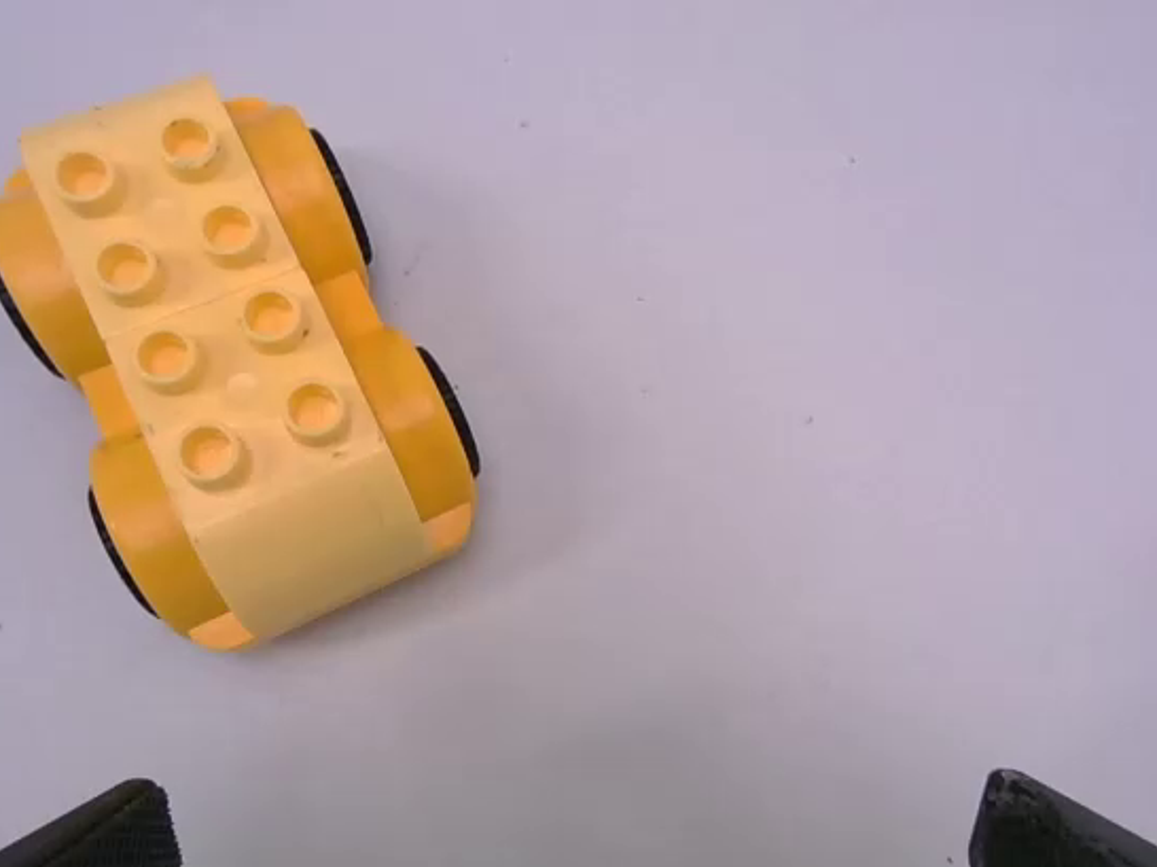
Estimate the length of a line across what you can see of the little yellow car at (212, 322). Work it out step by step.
True size ≈ 8.8 cm
Endpoints: (114, 104), (341, 606)
Size in pixels = √((341 − 114)² + (606 − 104)²) = 551 px
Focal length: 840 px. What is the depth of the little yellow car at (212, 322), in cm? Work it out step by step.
Depth = focal length × true size / size in pixels = 840 × 8.8 / 551 = 13.4 cm
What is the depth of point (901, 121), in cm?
19.8
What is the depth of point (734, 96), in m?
0.193
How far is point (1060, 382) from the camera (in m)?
0.189
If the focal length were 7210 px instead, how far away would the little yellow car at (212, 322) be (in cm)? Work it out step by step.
Depth = focal length × true size / size in pixels = 7210 × 8.8 / 551 = 115.2 cm
